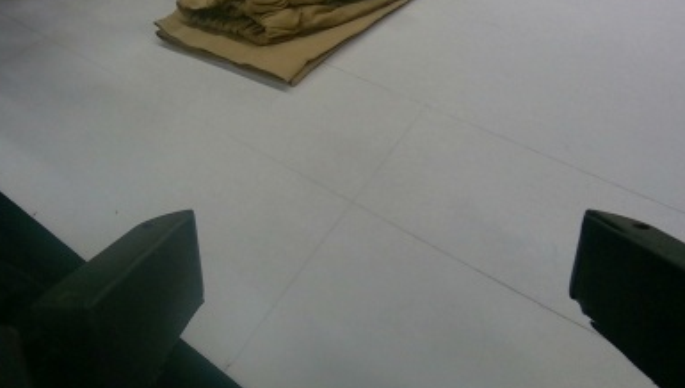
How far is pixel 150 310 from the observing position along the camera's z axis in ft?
0.235

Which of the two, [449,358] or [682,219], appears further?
[682,219]

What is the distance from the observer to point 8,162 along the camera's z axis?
252mm

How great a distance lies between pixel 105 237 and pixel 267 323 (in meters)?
0.109

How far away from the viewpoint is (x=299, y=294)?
0.639ft

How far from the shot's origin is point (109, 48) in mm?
312

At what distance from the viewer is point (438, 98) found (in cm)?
26.6

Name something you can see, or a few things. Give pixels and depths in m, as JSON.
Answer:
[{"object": "garment", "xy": [283, 22], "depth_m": 0.288}]

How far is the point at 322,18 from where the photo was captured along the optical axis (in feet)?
0.968

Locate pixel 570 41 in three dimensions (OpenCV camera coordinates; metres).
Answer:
(0.175, -0.116, 0.293)

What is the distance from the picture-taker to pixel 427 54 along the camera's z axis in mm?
292

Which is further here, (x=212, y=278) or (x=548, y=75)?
(x=548, y=75)

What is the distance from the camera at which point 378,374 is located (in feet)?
0.566

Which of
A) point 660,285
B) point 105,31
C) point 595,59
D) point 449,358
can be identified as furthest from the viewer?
point 105,31

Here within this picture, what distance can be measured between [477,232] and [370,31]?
0.619 ft

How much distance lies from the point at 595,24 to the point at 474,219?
21.7 cm

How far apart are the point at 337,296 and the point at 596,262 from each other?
129 millimetres

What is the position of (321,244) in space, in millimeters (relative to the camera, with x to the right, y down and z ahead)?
(-11, 28, 210)
